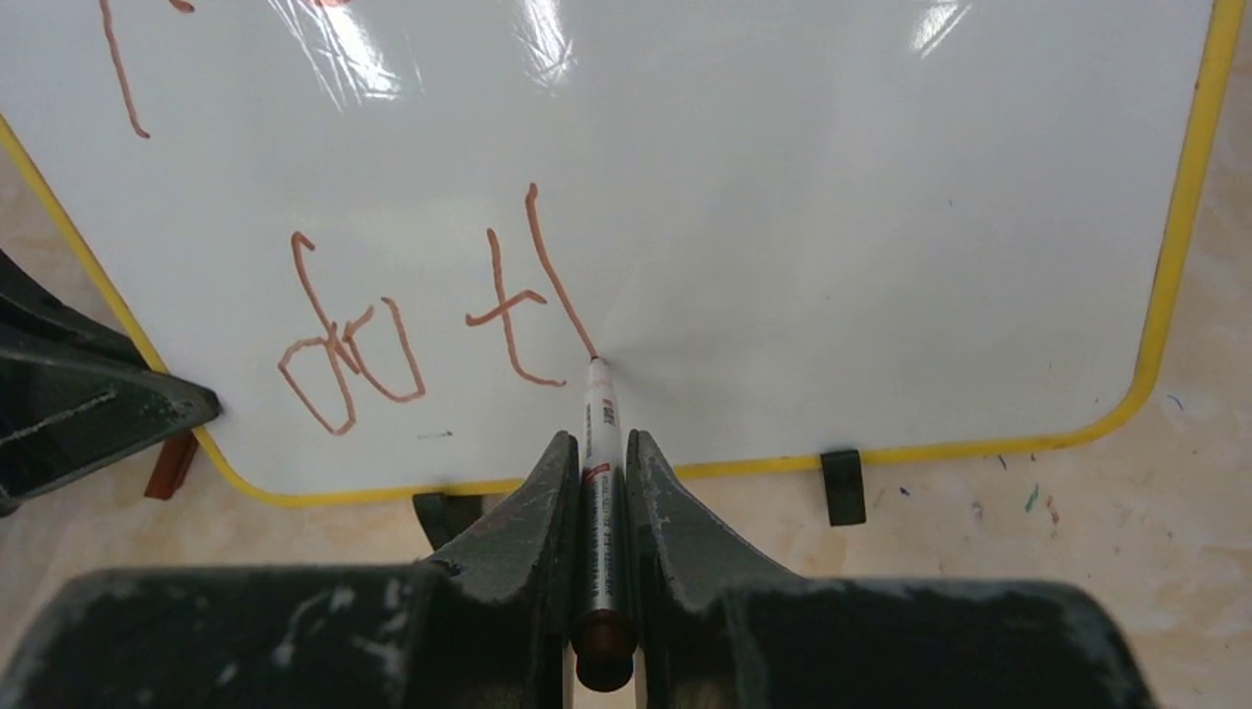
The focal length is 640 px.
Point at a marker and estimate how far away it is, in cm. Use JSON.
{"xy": [601, 638], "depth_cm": 8.6}
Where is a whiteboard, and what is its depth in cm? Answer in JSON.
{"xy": [845, 206], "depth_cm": 18.2}
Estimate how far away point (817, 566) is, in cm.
24.3
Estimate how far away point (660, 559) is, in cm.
7.9
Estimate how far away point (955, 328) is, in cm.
19.6
